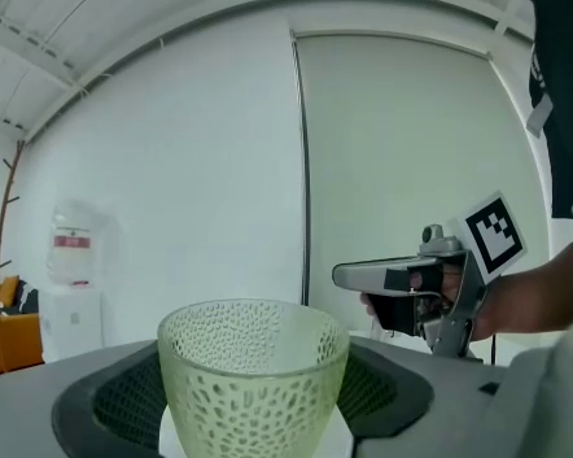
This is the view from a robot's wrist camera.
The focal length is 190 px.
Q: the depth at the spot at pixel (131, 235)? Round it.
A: 78 centimetres
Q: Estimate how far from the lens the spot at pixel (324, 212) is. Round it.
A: 85 centimetres
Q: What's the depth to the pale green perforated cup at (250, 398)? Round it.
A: 5 centimetres
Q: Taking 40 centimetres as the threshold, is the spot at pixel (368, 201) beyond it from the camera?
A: yes
